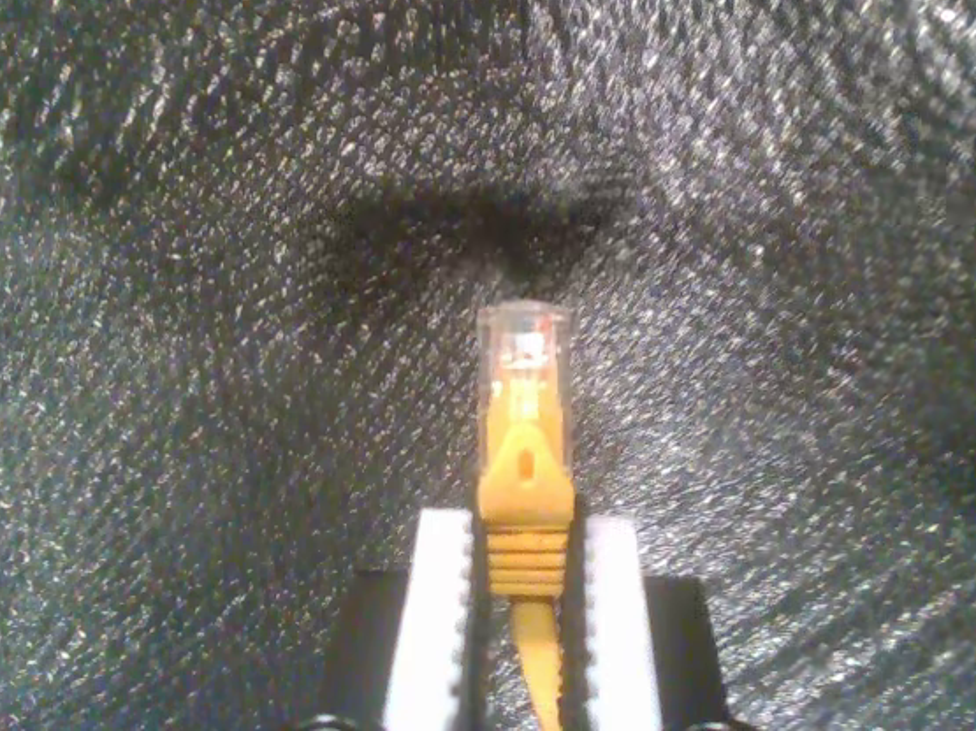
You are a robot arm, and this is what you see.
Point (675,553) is 0 centimetres above the table.
